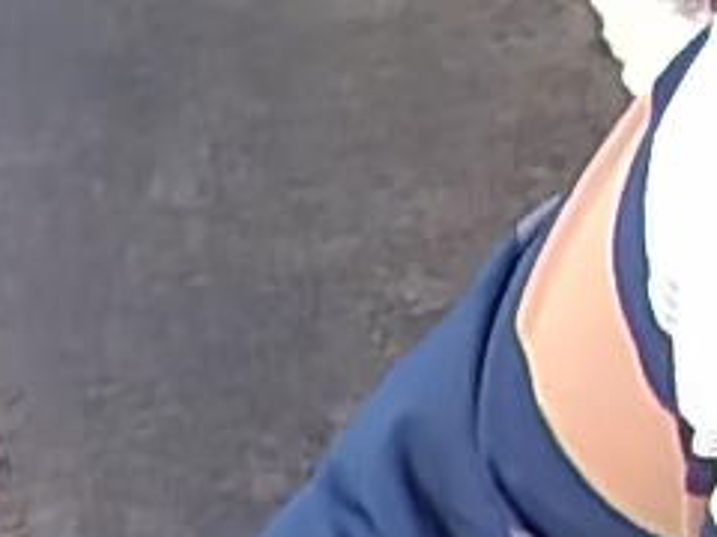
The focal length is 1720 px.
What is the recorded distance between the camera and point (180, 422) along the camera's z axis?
2.027 m

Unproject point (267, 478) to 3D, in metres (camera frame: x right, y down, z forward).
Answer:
(-0.104, 0.239, 1.956)

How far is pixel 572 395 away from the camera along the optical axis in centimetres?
36.5

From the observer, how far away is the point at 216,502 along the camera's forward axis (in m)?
1.912

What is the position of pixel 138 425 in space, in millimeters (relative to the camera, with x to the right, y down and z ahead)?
(-259, 185, 2021)

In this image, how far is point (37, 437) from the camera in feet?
6.511

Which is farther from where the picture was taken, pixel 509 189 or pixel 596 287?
pixel 509 189

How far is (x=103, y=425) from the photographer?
2.018 metres

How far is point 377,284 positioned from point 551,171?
0.363m

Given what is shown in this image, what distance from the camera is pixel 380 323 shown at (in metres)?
2.153

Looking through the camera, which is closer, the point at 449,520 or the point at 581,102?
the point at 449,520

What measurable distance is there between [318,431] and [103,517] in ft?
0.965

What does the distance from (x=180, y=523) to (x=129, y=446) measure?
0.149 metres

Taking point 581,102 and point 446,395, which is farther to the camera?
point 581,102

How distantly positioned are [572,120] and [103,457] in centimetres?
97.0

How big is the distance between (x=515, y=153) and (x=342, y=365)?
0.535 m

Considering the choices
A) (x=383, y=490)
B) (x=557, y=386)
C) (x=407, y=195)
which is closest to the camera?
(x=557, y=386)

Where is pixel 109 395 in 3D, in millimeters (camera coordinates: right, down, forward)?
(-300, 153, 2063)

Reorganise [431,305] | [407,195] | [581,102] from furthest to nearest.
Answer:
[581,102] → [407,195] → [431,305]

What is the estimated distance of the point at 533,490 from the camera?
0.383m

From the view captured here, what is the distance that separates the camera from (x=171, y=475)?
1.946 m

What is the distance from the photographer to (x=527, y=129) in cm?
256.5

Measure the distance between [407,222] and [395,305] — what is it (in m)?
0.219
